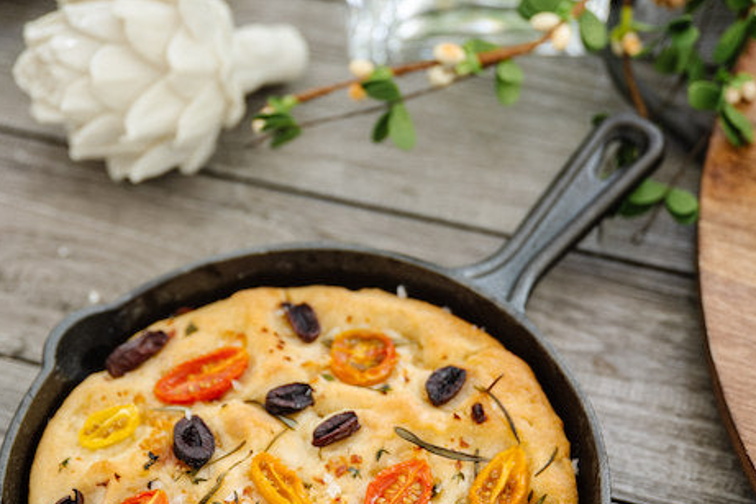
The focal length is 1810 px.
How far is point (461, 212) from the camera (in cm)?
73.1
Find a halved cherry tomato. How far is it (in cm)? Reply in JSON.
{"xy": [202, 376], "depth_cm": 63.1}
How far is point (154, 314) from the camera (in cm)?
65.6
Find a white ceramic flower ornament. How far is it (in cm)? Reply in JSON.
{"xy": [148, 64], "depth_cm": 70.9}
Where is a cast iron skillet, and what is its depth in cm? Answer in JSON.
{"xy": [350, 268], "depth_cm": 65.7}
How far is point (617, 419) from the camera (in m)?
0.67
